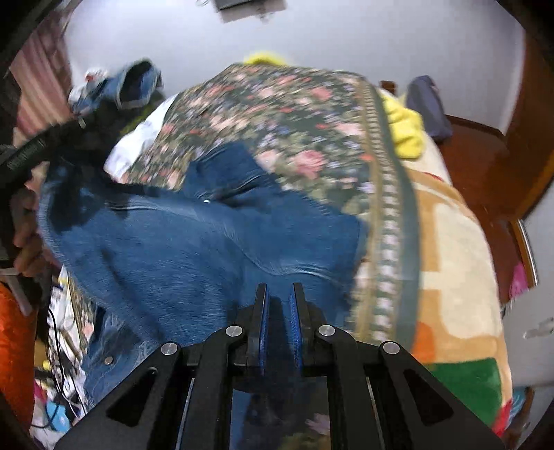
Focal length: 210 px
Seen from the camera, the point at <189, 151> lies at a depth of 440 mm.
The scene depth at the point at <144, 163> is 483 mm.
Out of the point at <217, 67> and the point at <362, 203>, closest to the camera is the point at <362, 203>.
Measured point to point, the point at <307, 317> and the point at <448, 293> are 198 mm apart.
